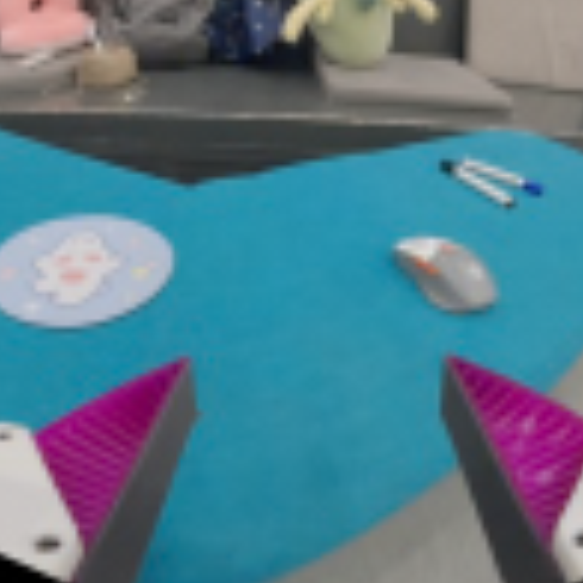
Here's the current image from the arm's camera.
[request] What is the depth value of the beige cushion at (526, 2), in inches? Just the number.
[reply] 51
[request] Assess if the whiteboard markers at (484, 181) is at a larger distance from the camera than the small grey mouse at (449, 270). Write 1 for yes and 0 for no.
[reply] 1
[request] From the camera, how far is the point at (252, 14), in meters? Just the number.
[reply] 1.20
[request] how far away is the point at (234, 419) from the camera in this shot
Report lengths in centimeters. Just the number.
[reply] 36
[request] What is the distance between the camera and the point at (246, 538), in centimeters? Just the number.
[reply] 29
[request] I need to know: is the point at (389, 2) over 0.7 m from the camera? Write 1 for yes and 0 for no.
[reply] 1
